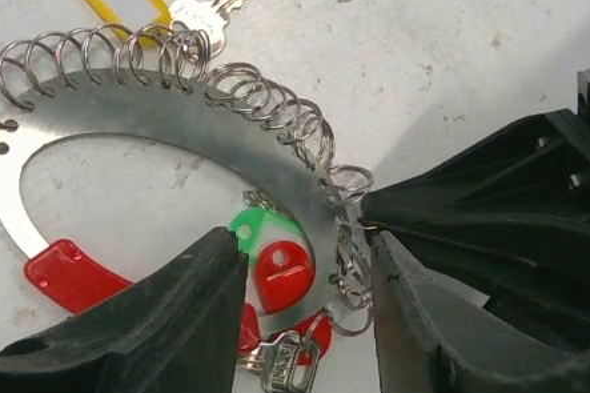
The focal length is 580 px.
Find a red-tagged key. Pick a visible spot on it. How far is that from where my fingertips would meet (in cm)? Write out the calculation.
Where the fingertips would meet: pixel (303, 240), depth ≈ 14.9 cm
Red-tagged key: pixel (285, 268), depth ≈ 21.7 cm
Ahead = object depth - fingertip depth = 21.7 - 14.9 = 6.8 cm
Right of the fingertips ≈ -0.9 cm
Down from the fingertips ≈ 1.8 cm
Straight-line distance = √(ahead² + right² + down²) = √(6.8² + (-0.9)² + 1.8²) = 7.1 cm
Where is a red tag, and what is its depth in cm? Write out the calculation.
Location: (65, 273)
Edges: (57, 303), (89, 257)
Span in the image = √((89 - 57)² + (303 - 257)²) = 56 px
True span ≈ 1.7 cm
Distance from the camera = focal length · true span / span in the image = 580 · 1.7 / 56 = 17.6 cm
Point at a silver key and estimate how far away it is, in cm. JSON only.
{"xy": [203, 15], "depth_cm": 23.0}
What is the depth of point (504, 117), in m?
0.304
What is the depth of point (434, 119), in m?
0.280
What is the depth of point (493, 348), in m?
0.074
